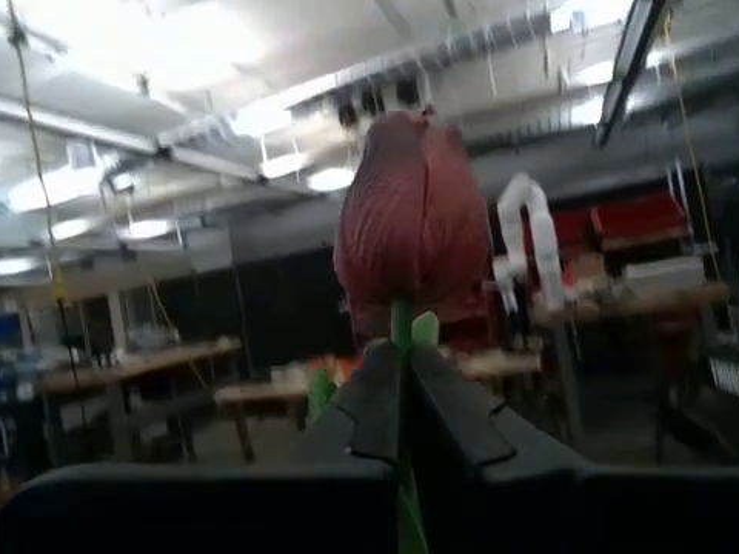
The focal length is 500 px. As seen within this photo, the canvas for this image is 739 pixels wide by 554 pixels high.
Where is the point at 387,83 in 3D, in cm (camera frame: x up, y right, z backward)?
(148.8, 13.5, -384.8)

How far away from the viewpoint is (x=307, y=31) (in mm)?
3424

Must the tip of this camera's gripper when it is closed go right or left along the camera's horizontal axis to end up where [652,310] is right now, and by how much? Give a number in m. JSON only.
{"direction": "right", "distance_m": 1.141}

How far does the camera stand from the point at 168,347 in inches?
153.75

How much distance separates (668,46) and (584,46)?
588 millimetres

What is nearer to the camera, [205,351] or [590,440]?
[590,440]

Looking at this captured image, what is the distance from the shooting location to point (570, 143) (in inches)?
172.07

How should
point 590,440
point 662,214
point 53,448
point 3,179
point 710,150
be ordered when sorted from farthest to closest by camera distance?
point 3,179 > point 710,150 > point 662,214 > point 53,448 > point 590,440

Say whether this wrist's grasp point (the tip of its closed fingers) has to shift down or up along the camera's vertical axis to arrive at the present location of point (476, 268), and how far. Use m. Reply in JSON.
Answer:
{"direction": "up", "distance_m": 0.022}

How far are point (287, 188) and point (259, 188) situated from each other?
275 mm

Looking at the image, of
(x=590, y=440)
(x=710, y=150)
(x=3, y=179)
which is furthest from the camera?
(x=3, y=179)

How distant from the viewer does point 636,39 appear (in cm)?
276.8

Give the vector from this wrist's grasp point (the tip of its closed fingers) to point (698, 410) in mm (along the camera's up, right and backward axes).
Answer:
(-111, 315, -378)

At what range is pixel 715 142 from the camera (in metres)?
4.028

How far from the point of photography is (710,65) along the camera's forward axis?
3.933 m

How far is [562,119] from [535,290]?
9.060ft

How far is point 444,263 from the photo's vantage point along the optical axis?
0.345 ft

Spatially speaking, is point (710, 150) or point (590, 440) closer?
point (590, 440)

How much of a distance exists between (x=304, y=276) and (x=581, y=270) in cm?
245.7

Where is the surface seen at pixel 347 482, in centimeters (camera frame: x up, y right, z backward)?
(-1.4, -0.2, -3.4)

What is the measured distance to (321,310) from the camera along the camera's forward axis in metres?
4.216

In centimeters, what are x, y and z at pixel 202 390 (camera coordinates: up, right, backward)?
(-79.7, -117.6, -348.4)

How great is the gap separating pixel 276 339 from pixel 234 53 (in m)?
2.262

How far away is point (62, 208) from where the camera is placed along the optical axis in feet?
15.953

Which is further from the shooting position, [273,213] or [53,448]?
[273,213]

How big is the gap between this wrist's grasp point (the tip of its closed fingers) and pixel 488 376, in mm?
2333

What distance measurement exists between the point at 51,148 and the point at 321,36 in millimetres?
2473
